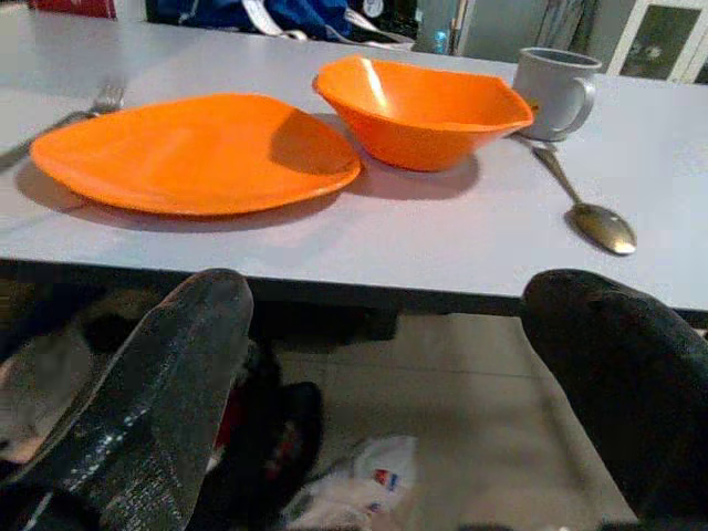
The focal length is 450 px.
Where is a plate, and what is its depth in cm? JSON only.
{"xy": [219, 154], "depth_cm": 35.0}
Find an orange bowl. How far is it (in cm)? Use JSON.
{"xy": [468, 113], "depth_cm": 42.4}
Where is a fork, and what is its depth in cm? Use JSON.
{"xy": [108, 100], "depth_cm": 40.5}
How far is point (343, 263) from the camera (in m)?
0.252
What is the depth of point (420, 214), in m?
0.311
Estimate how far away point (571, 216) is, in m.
0.332
